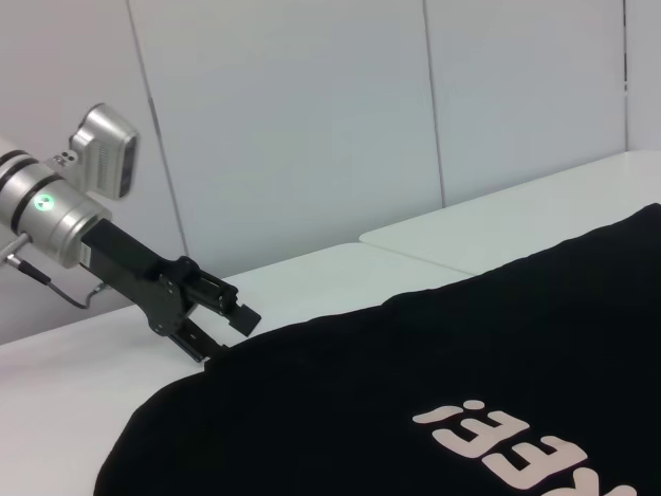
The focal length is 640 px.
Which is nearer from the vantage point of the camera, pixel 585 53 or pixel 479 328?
pixel 479 328

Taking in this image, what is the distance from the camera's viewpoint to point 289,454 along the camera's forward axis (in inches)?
15.61

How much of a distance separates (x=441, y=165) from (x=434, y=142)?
0.128ft

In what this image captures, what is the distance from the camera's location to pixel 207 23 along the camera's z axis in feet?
2.579

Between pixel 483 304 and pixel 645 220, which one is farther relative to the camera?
pixel 645 220

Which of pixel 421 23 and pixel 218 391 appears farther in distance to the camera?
pixel 421 23

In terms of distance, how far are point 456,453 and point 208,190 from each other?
0.546 meters

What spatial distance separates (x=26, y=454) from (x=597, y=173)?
0.895m

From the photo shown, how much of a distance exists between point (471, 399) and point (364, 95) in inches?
22.35

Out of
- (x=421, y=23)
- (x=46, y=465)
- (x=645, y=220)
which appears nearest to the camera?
(x=46, y=465)

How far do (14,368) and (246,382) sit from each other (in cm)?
26.9

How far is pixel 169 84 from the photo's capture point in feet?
2.568

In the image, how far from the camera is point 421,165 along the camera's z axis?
38.01 inches

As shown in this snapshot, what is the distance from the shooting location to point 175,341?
0.558 metres

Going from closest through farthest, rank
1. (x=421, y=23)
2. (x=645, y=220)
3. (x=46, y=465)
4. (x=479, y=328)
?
(x=46, y=465) → (x=479, y=328) → (x=645, y=220) → (x=421, y=23)

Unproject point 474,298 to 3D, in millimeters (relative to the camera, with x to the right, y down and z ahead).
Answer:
(134, 47, 596)

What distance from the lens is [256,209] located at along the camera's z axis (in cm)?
86.4

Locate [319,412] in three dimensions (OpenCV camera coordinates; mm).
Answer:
(-7, 113, 437)

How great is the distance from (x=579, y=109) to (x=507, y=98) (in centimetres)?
15.6

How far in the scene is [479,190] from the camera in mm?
1025

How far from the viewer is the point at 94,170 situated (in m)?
0.586

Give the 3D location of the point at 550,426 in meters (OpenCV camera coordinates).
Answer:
(0.132, 0.108, 0.387)

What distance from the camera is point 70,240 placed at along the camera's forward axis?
0.535 meters
